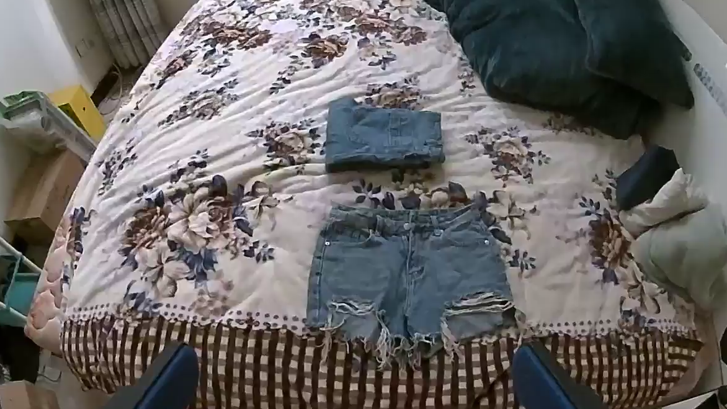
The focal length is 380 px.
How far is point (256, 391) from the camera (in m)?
0.65
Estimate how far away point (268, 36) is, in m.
1.25
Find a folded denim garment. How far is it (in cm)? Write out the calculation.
Position in the image: (383, 136)
Endpoints: (325, 135), (441, 129)
Apparent span = √((441 − 325)² + (135 − 129)²) = 116 px
Real span ≈ 29.7 cm
Depth = focal length × real span ÷ apparent span = 380 × 29.7 ÷ 116 = 97.3 cm
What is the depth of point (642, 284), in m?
0.72
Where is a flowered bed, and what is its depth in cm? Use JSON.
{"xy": [203, 195], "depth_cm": 88.1}
